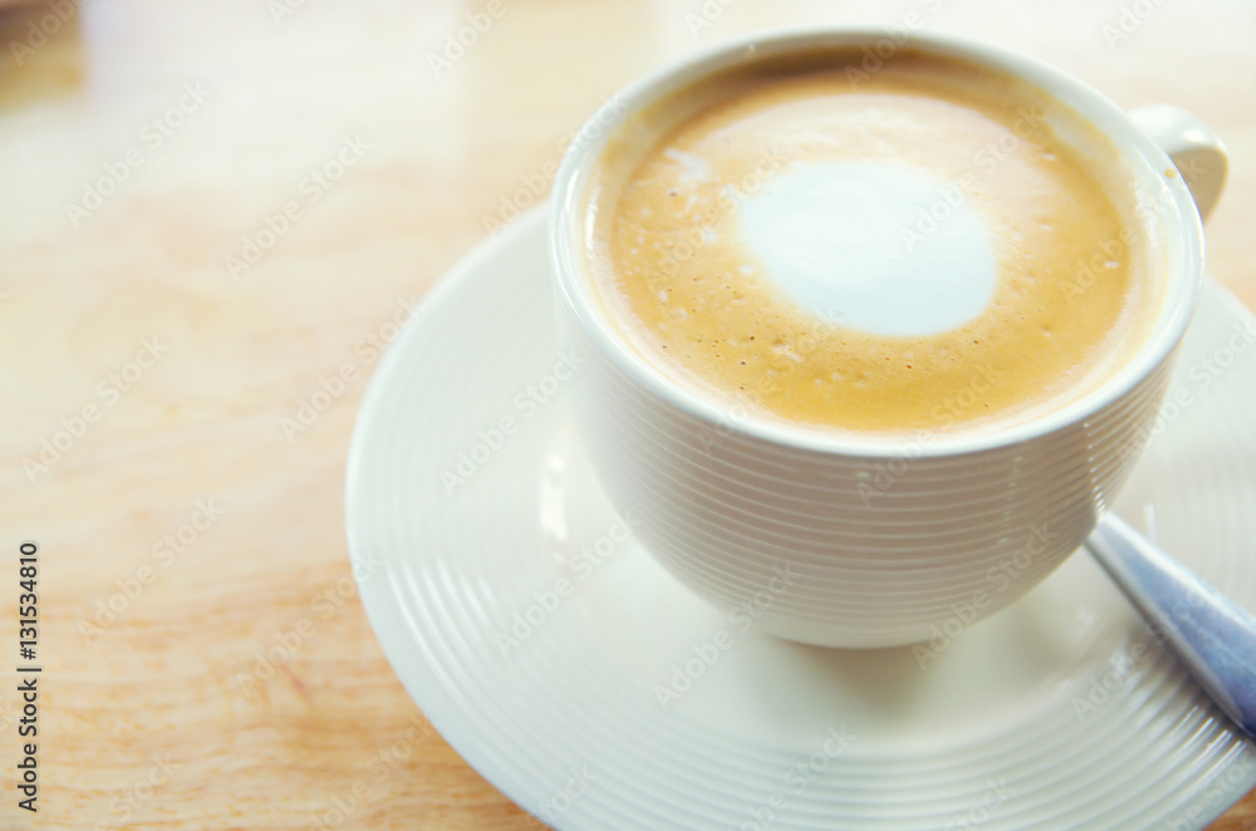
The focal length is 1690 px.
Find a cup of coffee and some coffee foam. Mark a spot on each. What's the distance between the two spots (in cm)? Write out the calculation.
Cup of coffee: pixel (872, 320), depth ≈ 24.1 cm
Coffee foam: pixel (867, 244), depth ≈ 25.2 cm
Difference across the image ≈ 1.2 cm
Depth difference = 25.2 - 24.1 = 1.1 cm
Straight-line distance = sqrt(difference across the image^2 + depth difference^2) = sqrt(1.2^2 + 1.1^2) = 1.6 cm
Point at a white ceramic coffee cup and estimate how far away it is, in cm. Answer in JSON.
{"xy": [847, 491], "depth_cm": 21.9}
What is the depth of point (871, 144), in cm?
27.1
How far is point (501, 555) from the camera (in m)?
0.27
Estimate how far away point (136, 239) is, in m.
0.35
